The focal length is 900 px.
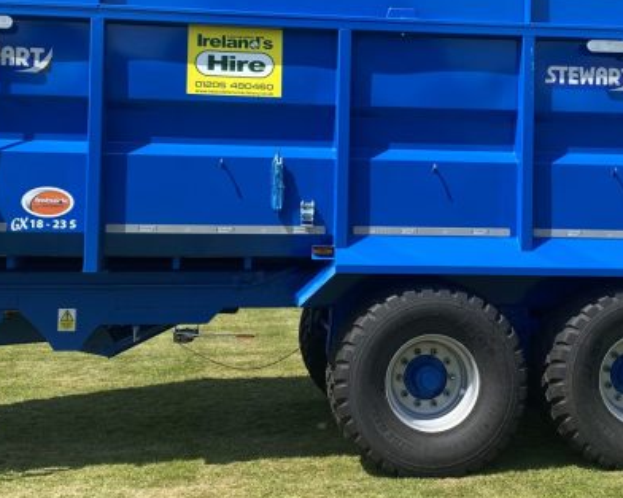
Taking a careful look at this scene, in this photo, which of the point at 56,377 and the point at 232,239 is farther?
the point at 56,377

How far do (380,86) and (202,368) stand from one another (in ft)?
12.5

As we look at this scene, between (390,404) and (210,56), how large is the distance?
2242mm

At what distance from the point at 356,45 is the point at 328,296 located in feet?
4.88

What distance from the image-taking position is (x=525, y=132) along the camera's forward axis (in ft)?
17.1

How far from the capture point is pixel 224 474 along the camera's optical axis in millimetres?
5346

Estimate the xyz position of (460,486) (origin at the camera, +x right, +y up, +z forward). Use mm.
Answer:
(831, -1306, 5125)

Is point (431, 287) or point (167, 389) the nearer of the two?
point (431, 287)

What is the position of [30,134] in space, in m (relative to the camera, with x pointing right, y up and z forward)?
(-1.59, 0.65, 5.16)

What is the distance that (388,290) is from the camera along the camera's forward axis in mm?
5276

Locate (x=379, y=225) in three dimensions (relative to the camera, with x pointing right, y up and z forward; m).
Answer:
(0.40, 0.14, 5.30)

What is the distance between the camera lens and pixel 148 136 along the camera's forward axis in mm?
5217

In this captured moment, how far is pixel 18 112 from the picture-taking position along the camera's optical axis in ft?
16.9

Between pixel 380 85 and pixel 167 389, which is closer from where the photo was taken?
pixel 380 85

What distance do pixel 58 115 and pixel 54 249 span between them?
76cm

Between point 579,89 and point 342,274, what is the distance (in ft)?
5.97

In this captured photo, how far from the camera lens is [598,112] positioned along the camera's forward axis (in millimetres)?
5349

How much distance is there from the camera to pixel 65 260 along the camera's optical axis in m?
5.48

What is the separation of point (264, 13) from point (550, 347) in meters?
2.59

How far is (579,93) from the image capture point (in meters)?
5.32

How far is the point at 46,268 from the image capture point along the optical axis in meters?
5.43
